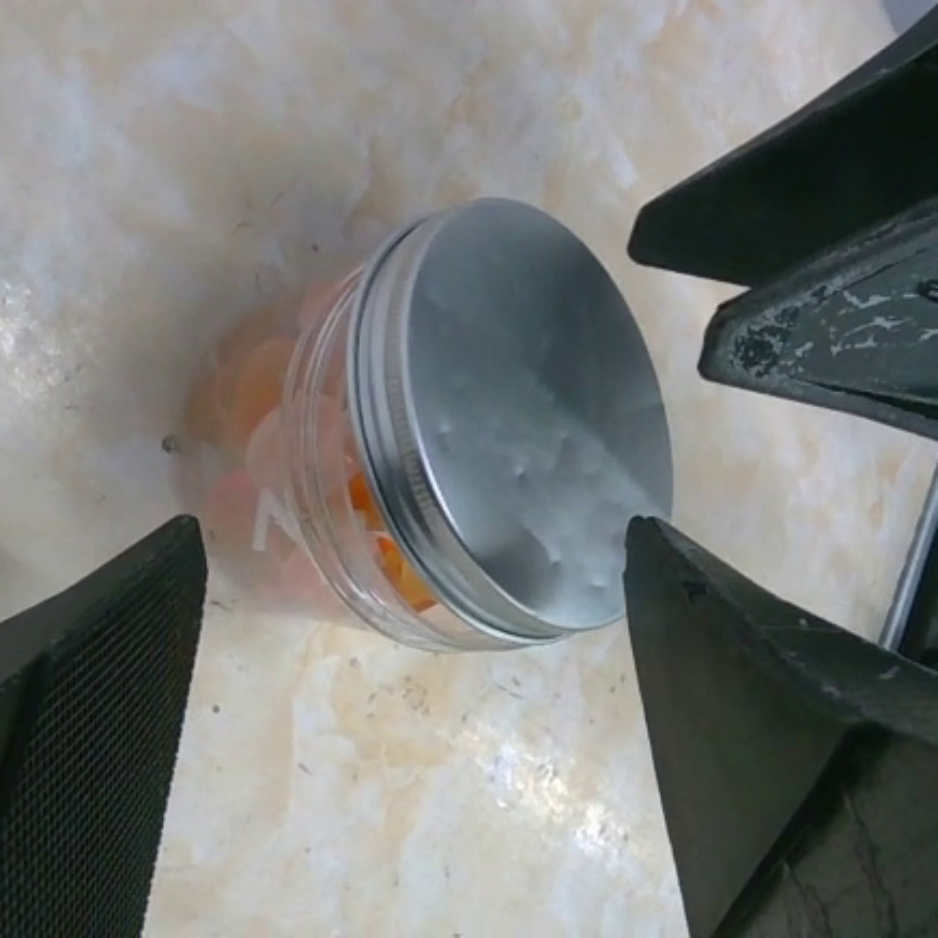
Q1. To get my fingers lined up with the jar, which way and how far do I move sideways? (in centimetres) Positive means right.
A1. 0.2

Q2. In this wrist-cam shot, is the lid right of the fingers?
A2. Yes

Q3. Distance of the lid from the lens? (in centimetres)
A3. 16.4

